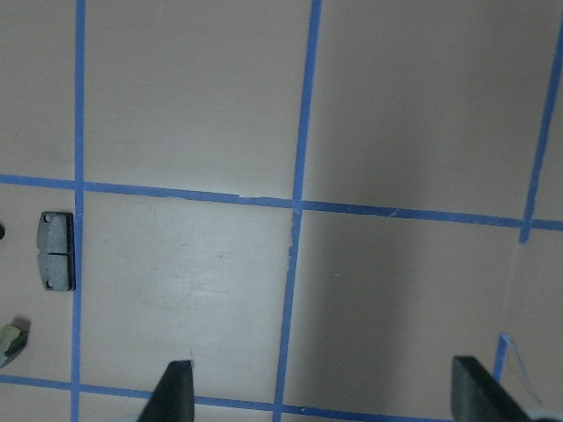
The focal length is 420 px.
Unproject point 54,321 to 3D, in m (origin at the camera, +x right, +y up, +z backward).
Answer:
(-0.263, -0.128, -0.492)

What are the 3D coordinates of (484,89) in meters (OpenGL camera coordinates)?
(0.220, 0.131, -0.456)

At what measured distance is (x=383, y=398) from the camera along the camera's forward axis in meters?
0.50

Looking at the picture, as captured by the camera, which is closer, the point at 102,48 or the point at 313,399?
the point at 102,48

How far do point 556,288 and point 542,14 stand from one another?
0.30 metres

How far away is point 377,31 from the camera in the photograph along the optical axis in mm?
450

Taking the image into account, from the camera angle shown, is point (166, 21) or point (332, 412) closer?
point (166, 21)

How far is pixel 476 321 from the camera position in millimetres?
488

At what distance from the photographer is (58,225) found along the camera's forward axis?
0.48m

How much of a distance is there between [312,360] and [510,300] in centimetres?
24.0

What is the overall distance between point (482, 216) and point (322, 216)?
17.9 cm

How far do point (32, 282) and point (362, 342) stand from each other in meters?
0.39

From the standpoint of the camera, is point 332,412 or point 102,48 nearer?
point 102,48

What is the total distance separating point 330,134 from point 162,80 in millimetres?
190

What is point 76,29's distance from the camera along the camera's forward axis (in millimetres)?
452

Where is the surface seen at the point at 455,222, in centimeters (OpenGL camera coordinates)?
(19.6, -1.3, -47.4)

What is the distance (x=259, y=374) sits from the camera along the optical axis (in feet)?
1.63

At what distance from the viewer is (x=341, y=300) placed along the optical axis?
1.596 ft

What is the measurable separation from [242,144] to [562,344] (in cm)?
43.9

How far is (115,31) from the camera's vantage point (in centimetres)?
45.2

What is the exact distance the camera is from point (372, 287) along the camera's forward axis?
1.589 ft
